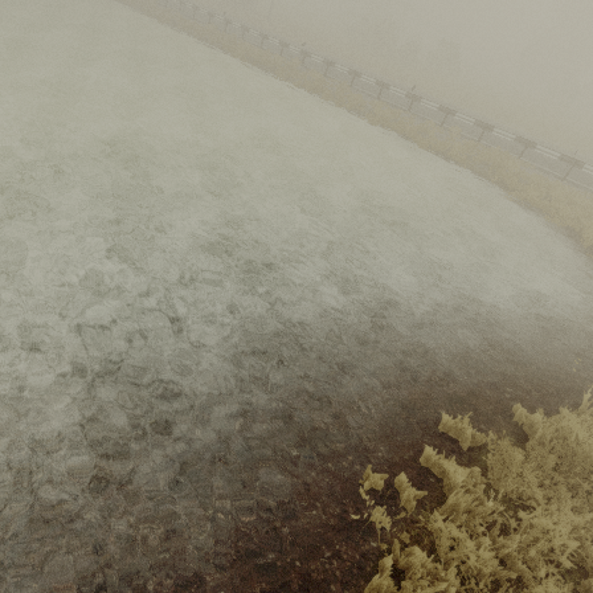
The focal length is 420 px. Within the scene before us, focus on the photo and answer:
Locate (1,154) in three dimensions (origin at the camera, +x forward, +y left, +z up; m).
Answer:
(9.21, 7.05, 3.40)

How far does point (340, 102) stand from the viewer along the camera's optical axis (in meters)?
21.0

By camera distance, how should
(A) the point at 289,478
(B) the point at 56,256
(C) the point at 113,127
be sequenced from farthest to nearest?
(C) the point at 113,127, (B) the point at 56,256, (A) the point at 289,478

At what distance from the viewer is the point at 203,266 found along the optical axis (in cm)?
788

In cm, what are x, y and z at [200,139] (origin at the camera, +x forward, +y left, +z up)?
(1317, 317, 517)

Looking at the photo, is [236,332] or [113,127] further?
[113,127]

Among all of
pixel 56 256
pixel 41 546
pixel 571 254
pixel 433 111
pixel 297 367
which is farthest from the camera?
pixel 433 111

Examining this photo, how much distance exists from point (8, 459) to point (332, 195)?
33.1 feet

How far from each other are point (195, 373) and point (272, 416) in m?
1.19

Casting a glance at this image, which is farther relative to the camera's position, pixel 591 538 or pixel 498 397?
pixel 498 397

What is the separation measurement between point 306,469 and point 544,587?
2464 millimetres

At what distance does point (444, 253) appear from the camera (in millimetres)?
11144

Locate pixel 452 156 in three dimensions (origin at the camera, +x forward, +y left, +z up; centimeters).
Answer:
(1807, -652, 601)

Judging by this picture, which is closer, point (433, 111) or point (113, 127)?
point (113, 127)

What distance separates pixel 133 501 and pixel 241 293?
3.84 m

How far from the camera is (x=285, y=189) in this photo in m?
11.7

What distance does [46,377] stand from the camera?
17.1ft

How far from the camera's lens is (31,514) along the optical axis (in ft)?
13.4

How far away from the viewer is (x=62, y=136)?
1072 cm

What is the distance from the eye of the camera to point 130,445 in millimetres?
4891

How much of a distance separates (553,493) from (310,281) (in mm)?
4743

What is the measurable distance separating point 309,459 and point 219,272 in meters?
3.81
